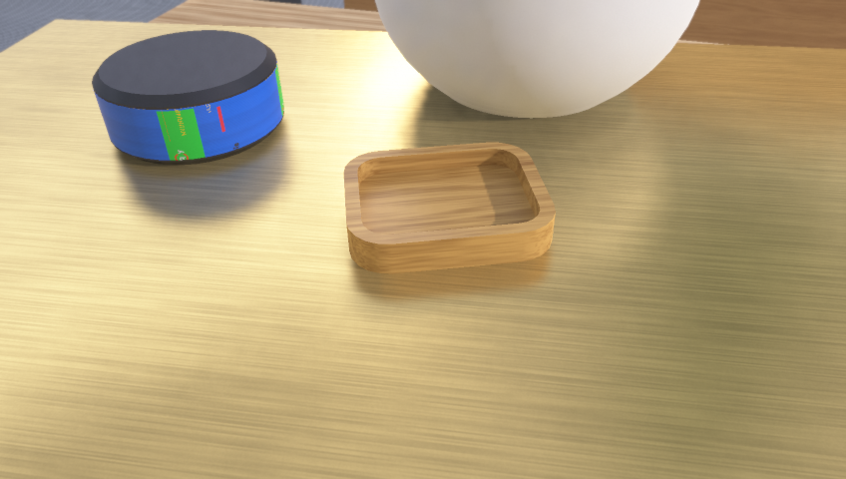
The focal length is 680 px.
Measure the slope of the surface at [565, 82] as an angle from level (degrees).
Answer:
approx. 63 deg
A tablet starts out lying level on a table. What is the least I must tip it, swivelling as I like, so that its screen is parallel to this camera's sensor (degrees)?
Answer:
approx. 53 deg
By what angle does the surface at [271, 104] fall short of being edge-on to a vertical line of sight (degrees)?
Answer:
approx. 0 deg
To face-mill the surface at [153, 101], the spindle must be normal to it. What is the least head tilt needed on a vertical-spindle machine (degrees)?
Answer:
approx. 45 deg
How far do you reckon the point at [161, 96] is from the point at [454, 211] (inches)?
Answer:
approx. 5 inches
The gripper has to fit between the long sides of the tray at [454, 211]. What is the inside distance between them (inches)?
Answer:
approx. 2 inches
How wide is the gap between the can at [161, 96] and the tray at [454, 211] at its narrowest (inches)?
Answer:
approx. 2 inches
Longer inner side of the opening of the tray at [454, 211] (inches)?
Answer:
approx. 3 inches
